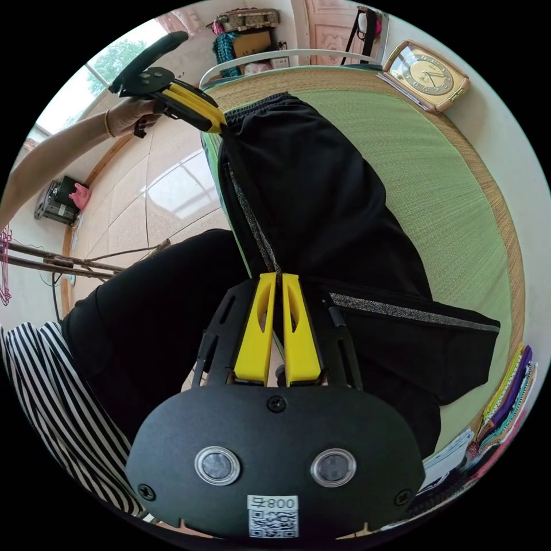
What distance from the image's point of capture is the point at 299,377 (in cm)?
5.9

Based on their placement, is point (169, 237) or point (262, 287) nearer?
point (262, 287)

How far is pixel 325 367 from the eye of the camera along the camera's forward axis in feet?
0.20

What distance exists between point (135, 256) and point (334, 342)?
1238mm

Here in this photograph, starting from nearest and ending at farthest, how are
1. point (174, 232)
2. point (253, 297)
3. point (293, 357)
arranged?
1. point (293, 357)
2. point (253, 297)
3. point (174, 232)

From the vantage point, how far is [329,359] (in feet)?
0.21

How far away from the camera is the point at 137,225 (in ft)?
2.76

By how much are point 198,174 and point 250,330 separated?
111.7 cm

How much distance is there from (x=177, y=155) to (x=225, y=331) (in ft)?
4.65

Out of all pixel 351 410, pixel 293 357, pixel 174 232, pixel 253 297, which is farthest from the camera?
pixel 174 232

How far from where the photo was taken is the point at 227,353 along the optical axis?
0.214 feet

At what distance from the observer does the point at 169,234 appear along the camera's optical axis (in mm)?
800

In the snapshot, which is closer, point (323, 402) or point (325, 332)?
point (323, 402)

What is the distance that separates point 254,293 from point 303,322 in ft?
0.12

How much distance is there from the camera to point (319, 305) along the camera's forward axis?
9.1cm

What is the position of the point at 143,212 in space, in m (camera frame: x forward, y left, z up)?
(0.839, 0.937, 0.488)

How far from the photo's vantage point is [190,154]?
2.717 feet

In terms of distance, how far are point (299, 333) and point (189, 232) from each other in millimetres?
916

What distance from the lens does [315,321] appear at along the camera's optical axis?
3.23 inches

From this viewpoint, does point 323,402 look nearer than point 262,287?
Yes

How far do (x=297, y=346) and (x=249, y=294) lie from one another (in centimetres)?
4.4

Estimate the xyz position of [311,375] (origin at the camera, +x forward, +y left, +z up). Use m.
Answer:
(0.059, -0.014, -0.039)

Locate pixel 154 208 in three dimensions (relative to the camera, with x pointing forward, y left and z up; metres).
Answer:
(0.828, 0.817, 0.486)
